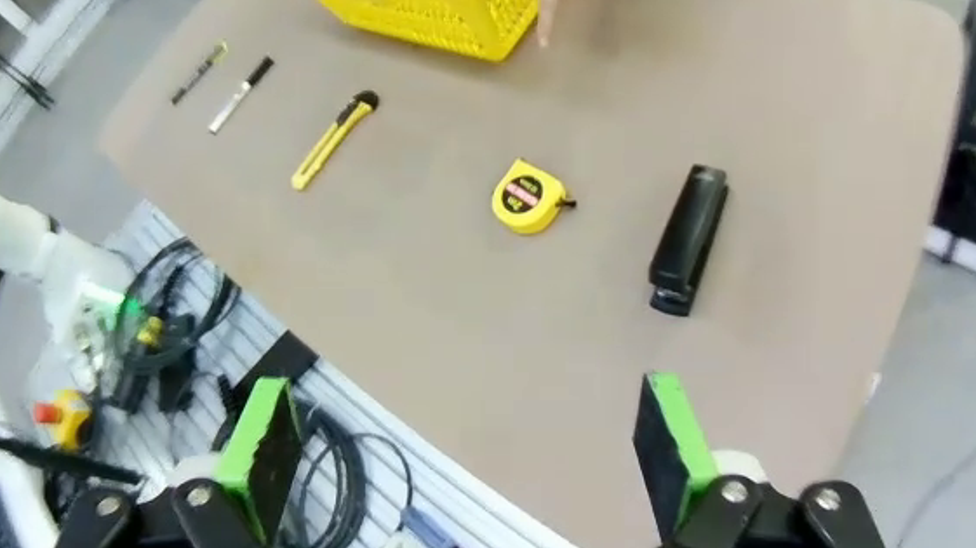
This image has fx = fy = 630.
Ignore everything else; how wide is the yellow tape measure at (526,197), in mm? Around 63 mm.
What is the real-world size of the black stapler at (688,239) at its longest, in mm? Around 120 mm.
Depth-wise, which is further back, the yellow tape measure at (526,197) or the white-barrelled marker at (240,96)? The white-barrelled marker.
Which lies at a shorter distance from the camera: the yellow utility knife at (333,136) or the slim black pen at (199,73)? The yellow utility knife.
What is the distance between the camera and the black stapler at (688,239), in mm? Around 447 mm.
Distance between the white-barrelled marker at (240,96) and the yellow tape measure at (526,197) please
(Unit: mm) Around 504 mm.
